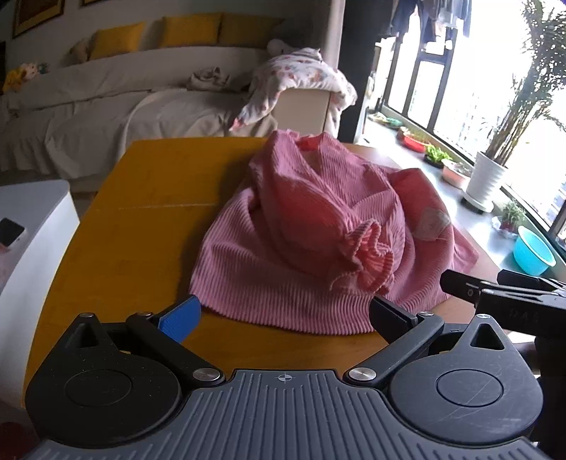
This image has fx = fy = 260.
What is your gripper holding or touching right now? Nothing, it's empty.
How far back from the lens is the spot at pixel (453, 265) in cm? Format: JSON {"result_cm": 29.2}
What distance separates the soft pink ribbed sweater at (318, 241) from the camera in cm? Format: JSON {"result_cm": 24.1}
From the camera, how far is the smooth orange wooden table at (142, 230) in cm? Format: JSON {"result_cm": 28.5}
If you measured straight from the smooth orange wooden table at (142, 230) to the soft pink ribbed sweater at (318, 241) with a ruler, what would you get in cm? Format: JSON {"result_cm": 20.7}
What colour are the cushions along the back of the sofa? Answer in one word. Yellow
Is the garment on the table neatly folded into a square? No, it's crumpled.
